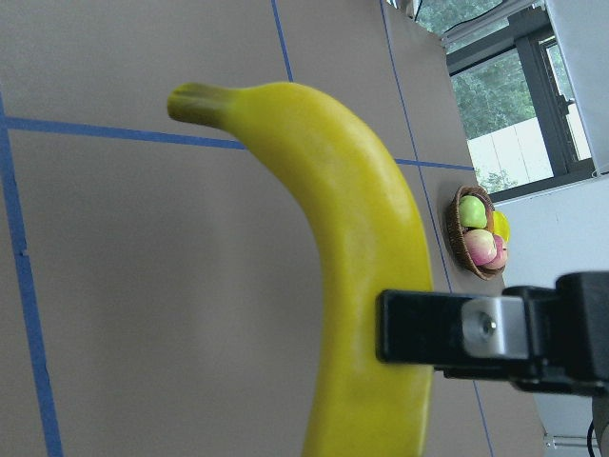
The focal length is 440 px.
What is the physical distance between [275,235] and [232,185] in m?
0.084

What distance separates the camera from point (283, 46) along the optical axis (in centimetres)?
65.5

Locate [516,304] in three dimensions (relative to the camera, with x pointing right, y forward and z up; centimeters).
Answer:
(6.6, 13.8, -2.3)

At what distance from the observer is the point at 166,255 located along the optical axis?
16.66 inches

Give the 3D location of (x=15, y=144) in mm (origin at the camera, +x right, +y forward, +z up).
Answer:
(-224, 342, 67)

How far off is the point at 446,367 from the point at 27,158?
1.135 ft

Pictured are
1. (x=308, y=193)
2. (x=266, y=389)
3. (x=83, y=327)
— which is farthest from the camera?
(x=266, y=389)

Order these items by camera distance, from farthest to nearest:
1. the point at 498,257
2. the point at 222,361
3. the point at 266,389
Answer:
the point at 498,257 → the point at 266,389 → the point at 222,361

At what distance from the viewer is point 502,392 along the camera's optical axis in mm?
1039

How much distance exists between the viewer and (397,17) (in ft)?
3.469

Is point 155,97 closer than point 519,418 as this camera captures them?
Yes

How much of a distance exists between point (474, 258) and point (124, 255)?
0.797 meters

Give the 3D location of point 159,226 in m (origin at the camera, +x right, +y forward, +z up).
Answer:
(-0.139, 0.424, 0.004)

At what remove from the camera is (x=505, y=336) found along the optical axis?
0.441 feet

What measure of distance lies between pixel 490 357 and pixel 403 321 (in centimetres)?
2.9

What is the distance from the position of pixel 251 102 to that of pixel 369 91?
28.64 inches

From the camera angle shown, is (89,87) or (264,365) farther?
(264,365)

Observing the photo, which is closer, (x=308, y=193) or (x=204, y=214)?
(x=308, y=193)

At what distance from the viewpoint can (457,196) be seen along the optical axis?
1.002m

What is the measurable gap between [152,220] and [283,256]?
7.14 inches

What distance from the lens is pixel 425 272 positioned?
14.9 centimetres

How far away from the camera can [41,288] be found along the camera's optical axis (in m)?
0.333

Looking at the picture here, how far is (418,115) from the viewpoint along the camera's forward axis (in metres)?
1.020
